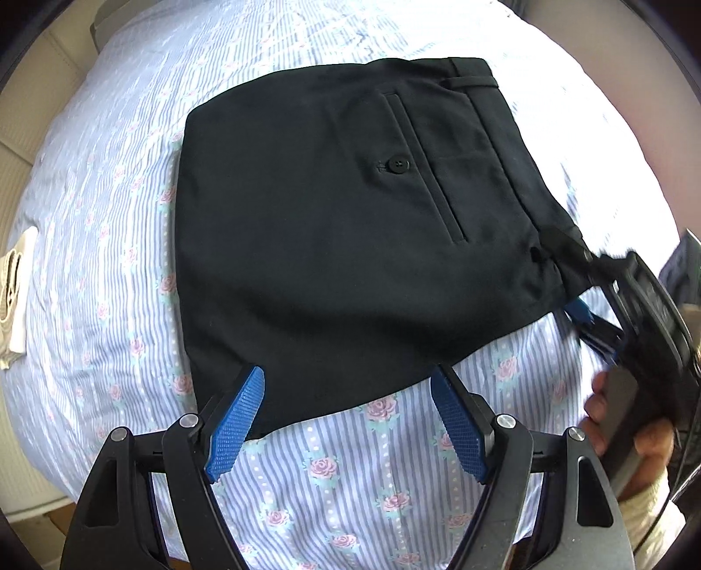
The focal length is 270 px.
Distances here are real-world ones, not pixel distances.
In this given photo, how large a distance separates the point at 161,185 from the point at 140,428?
19.8 centimetres

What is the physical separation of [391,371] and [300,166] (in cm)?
13.9

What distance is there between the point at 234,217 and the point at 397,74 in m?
0.175

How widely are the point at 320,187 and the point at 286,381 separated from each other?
0.117 m

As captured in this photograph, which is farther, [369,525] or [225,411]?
[369,525]

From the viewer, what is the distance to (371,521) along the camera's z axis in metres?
0.123

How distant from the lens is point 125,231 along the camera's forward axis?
0.161 m

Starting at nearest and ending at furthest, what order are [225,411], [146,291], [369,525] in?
[225,411] → [369,525] → [146,291]

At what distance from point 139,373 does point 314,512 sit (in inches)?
6.02

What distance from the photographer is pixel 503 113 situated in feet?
0.524

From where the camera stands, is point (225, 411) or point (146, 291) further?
point (146, 291)

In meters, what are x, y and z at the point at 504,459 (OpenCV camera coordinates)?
(0.041, 0.042, 0.050)

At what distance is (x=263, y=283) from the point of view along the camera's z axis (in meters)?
0.143

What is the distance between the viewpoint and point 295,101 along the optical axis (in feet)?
0.534

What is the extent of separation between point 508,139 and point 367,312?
0.178 metres

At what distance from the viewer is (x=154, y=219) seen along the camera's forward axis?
0.168 m

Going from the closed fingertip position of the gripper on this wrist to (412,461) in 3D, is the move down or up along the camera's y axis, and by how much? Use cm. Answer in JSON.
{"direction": "down", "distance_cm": 6.2}

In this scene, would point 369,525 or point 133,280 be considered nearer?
point 369,525

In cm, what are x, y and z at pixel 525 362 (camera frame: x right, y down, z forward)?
(11.0, 4.1, 13.4)

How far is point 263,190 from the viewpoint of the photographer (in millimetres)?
157

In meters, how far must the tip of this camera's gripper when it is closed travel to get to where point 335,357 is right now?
0.014

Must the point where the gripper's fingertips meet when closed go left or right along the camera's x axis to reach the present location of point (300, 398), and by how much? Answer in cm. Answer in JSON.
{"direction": "left", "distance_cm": 2.6}

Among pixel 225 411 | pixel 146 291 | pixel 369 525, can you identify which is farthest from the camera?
pixel 146 291

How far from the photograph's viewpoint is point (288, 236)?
0.150m

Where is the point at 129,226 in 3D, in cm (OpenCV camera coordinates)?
(-18.4, -5.9, 16.4)

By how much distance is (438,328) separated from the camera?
0.454ft

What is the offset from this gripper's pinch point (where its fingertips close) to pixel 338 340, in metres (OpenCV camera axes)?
(-0.004, -0.011, 0.013)
